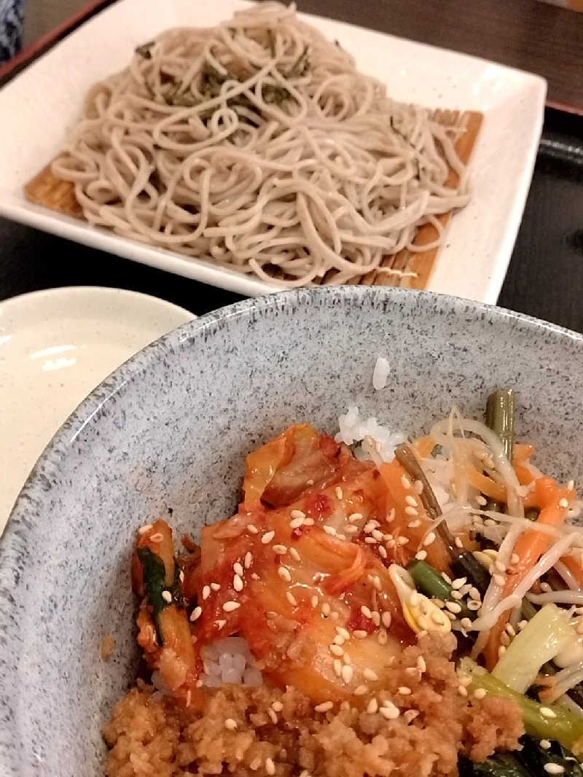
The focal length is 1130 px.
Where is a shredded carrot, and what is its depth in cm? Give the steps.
Position in the image: (528, 552)
Edge pixels: (487, 667), (557, 485)
Apparent size = sqrt((557 - 487)^2 + (667 - 485)^2) = 195 px
Real size ≈ 4.6 cm
Distance = focal length * real size / apparent size = 1130 * 4.6 / 195 = 26.7 cm
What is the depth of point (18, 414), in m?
0.372
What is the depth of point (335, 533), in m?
0.265
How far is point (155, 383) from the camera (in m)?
0.259
